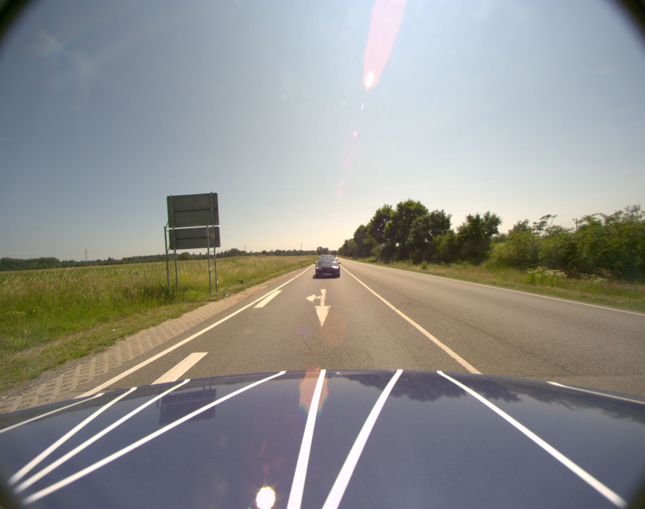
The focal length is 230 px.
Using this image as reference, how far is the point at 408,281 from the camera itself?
1288 cm

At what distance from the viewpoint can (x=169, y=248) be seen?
992cm

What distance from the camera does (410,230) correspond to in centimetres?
3488

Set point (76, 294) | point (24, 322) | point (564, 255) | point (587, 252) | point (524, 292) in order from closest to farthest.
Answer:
point (24, 322)
point (76, 294)
point (524, 292)
point (587, 252)
point (564, 255)

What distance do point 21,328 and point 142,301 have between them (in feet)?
8.06

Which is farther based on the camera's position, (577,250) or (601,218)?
(601,218)

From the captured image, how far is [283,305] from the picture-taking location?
7538mm

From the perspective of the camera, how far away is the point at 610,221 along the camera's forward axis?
9.97m

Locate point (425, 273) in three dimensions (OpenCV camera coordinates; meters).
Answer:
(7.60, 1.21, 16.99)

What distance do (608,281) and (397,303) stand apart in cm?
984

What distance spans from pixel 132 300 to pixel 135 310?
1.82ft

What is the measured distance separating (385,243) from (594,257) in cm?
3306

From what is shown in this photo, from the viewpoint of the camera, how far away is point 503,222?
20.2 meters

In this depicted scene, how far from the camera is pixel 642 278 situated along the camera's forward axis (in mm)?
8909

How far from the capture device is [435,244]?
25.7 metres

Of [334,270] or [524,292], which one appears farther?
[334,270]

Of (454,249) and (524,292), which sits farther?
(454,249)

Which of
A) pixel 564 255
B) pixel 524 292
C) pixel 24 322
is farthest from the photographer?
pixel 564 255

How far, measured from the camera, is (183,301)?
828cm

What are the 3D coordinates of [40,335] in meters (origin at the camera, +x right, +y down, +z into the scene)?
(-6.06, 1.68, 4.84)

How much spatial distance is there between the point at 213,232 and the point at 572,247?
1753 centimetres

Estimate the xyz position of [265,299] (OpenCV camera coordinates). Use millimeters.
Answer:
(-2254, 1631, 8697)

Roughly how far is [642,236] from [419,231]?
1988 cm
